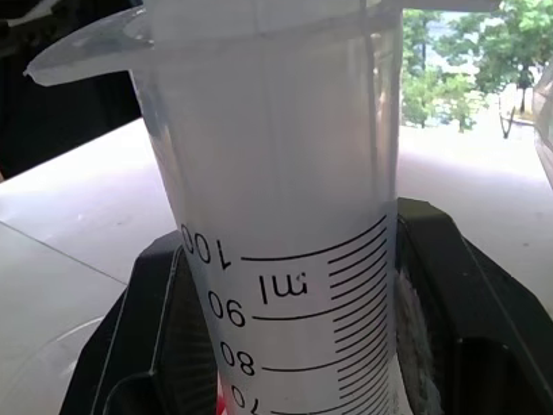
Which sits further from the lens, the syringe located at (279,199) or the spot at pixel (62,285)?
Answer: the spot at pixel (62,285)
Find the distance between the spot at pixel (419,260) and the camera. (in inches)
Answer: 2.8 inches
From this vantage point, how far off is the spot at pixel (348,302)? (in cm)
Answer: 7.6 centimeters
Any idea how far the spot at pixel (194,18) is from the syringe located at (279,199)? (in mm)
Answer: 24 millimeters
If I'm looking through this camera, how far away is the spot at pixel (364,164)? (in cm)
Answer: 6.9 centimeters
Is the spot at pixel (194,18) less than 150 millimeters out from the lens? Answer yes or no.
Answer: yes
